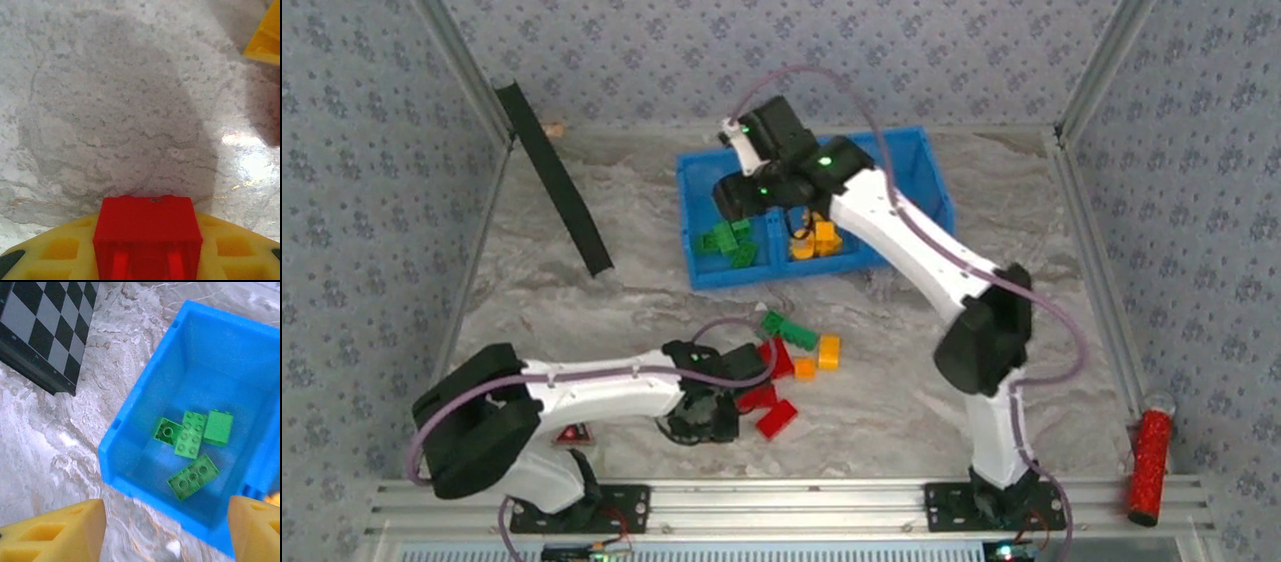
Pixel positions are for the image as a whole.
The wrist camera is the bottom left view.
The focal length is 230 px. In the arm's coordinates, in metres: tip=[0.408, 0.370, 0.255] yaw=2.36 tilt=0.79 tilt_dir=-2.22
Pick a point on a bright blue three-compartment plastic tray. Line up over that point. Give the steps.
Bright blue three-compartment plastic tray: at (233, 352)
Where the gripper would land: (189, 504)
Gap right in the image ≈ 0.073 m
Gap up in the image ≈ 0.192 m
Image right, in the arm's axes = (cos(yaw), sin(yaw)) = (cos(2.36), sin(2.36)) = (-0.710, 0.704)
Image up, in the arm's axes = (-sin(yaw), cos(yaw)) = (-0.704, -0.710)
Move = gap right × image right + gap up × image up = 0.073 × (-0.710, 0.704) + 0.192 × (-0.704, -0.710) = (-0.187, -0.085) m
New position = tip + move = (0.408, 0.370) + (-0.187, -0.085) = (0.221, 0.285) m
Distance to move = √((-0.187)² + (-0.085)²) = 0.205 m
Lined up before moving (within 0.02 m)? 0.205 ≥ 0.02, so no
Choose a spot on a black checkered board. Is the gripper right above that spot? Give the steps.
Black checkered board: at (41, 329)
Where the gripper would land: (189, 504)
Gap right in the image ≈ -0.177 m
Gap up in the image ≈ 0.221 m
Image right, in the arm's axes = (cos(yaw), sin(yaw)) = (cos(2.36), sin(2.36)) = (-0.710, 0.704)
Image up, in the arm's axes = (-sin(yaw), cos(yaw)) = (-0.704, -0.710)
Move = gap right × image right + gap up × image up = -0.177 × (-0.710, 0.704) + 0.221 × (-0.704, -0.710) = (-0.030, -0.282) m
New position = tip + move = (0.408, 0.370) + (-0.030, -0.282) = (0.378, 0.088) m
Distance to move = √((-0.030)² + (-0.282)²) = 0.284 m
Lined up (within 0.02 m)? 0.284 ≥ 0.02, so no
